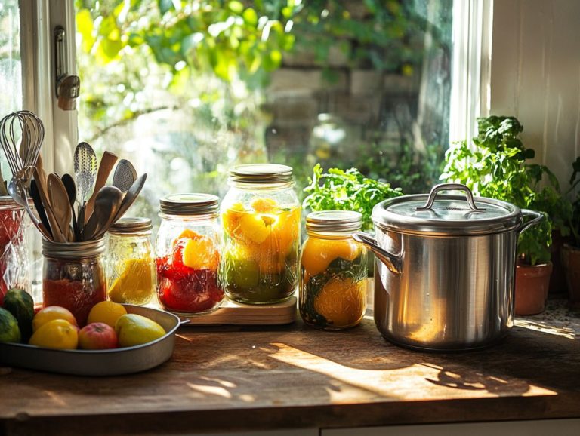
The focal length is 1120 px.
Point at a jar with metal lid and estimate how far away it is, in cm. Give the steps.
Location: (260, 234)
Opposite edges: (258, 302), (263, 164)
Apparent size = √((263 - 258)² + (302 - 164)²) = 138 px
Actual size ≈ 19.3 cm
Depth = focal length · actual size / apparent size = 1120 · 19.3 / 138 = 156.6 cm
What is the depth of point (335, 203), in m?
1.628
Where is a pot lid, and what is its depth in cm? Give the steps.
Location: (446, 213)
Opposite edges: (372, 212), (520, 215)
Apparent size = √((520 - 372)² + (215 - 212)²) = 148 px
Actual size ≈ 19.2 cm
Depth = focal length · actual size / apparent size = 1120 · 19.2 / 148 = 145.3 cm
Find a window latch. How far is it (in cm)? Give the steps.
Location: (62, 75)
Opposite edges: (57, 26), (69, 109)
Apparent size = √((69 - 57)² + (109 - 26)²) = 84 px
Actual size ≈ 12.5 cm
Depth = focal length · actual size / apparent size = 1120 · 12.5 / 84 = 166.7 cm
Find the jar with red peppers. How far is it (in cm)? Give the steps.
Location: (188, 254)
Opposite edges: (188, 194), (189, 314)
Apparent size = √((189 - 188)² + (314 - 194)²) = 120 px
Actual size ≈ 16.5 cm
Depth = focal length · actual size / apparent size = 1120 · 16.5 / 120 = 154.0 cm
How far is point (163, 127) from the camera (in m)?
1.786
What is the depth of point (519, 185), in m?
1.582
